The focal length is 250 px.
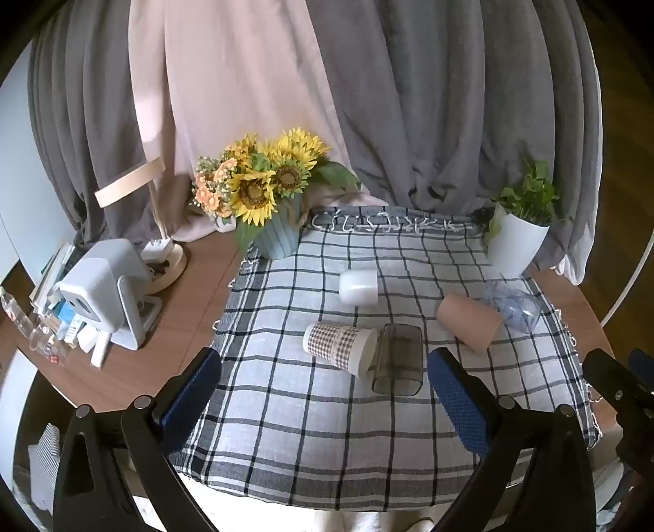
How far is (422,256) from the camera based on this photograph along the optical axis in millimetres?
552

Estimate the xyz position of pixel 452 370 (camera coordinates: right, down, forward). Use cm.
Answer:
(5.0, 3.6, 8.4)

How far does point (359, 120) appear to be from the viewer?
0.484 meters

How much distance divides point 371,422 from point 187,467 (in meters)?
0.274

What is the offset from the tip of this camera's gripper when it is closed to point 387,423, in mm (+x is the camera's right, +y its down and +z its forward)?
(87, 163, 164)

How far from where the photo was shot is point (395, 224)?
62.8 cm

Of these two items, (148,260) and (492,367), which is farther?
(148,260)

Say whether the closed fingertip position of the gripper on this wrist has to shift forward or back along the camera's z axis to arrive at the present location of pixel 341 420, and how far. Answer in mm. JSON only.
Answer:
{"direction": "forward", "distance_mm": 175}

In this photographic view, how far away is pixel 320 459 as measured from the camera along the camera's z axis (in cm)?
26.4

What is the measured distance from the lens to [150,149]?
490mm

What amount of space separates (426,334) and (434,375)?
32.9 centimetres

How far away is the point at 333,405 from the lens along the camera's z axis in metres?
0.322

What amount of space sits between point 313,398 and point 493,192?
2.254ft

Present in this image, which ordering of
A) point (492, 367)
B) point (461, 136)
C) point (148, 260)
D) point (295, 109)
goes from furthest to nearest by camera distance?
point (148, 260) → point (295, 109) → point (461, 136) → point (492, 367)

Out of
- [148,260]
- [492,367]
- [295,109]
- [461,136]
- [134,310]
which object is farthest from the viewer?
[148,260]

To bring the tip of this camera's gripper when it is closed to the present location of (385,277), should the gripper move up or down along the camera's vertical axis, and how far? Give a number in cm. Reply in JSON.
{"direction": "up", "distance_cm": 3.7}

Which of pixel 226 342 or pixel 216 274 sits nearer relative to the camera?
pixel 226 342

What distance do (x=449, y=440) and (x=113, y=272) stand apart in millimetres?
592

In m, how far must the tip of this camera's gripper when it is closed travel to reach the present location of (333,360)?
0.223

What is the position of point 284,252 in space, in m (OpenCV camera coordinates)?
(-0.090, -0.059, 0.568)

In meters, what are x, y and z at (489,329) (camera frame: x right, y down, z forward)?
(0.252, 0.077, 0.317)

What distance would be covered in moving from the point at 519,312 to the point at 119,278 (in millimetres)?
708

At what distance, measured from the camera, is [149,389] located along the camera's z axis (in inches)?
13.25

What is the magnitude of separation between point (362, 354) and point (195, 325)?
0.333m

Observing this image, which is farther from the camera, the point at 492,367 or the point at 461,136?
the point at 461,136

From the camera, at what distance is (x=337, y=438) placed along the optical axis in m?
0.285

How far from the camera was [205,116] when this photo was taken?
17.07 inches
